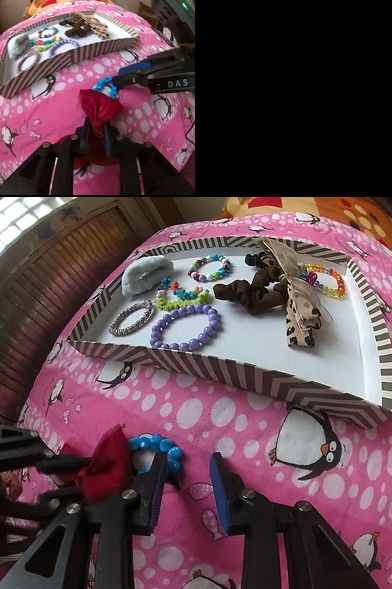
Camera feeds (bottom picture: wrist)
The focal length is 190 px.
camera to the brown scrunchie at x=246, y=294 distance pls
In millimeters, please.
146 millimetres

What's the distance from my viewpoint to point x=317, y=337 (millimeters)?
134 millimetres

How far off is the blanket at x=286, y=487 from whoever took this picture (millimeters)?
97 millimetres

What's the distance from my viewpoint to point x=154, y=295 (millimeters)?
226 millimetres

i need the depth for point x=229, y=421
In millimeters, please.
128 millimetres

How far back from the lens is point x=307, y=273 (millimeters)?
166 millimetres

